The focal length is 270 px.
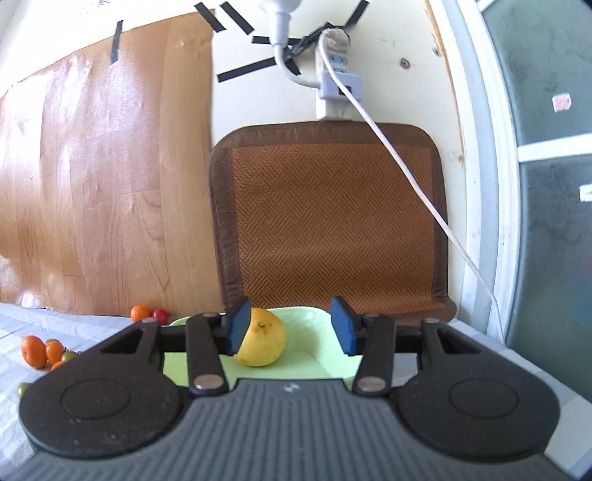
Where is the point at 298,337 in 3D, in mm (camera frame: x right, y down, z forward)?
(11, 117, 309)

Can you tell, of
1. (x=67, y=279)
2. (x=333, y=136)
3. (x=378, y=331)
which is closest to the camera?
(x=378, y=331)

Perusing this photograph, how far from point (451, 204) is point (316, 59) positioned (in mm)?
337

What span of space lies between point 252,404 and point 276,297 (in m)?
0.381

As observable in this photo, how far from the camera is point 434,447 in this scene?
0.113ft

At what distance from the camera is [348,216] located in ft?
1.358

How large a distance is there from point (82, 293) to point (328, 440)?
22.64 inches

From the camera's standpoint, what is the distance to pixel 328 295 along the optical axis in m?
0.421

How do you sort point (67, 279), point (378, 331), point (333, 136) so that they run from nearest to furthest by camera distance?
point (378, 331), point (333, 136), point (67, 279)

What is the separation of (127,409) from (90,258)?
0.516 meters

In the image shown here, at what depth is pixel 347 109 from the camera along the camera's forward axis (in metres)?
0.382

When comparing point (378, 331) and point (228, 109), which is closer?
point (378, 331)

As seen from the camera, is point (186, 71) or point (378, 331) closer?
point (378, 331)

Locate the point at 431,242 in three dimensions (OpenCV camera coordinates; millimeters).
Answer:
(240, 9, 424)

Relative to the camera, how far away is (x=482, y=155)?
0.379 meters

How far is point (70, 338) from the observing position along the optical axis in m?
0.302

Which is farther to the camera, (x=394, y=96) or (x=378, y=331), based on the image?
(x=394, y=96)

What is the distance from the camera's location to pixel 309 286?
42.2 cm

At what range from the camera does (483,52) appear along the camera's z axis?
1.023 ft

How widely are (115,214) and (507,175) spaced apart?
653mm

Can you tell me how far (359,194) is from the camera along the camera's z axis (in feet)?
1.344

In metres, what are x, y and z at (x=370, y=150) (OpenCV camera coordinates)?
(0.123, -0.132, 0.395)

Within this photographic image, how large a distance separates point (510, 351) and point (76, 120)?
806 mm
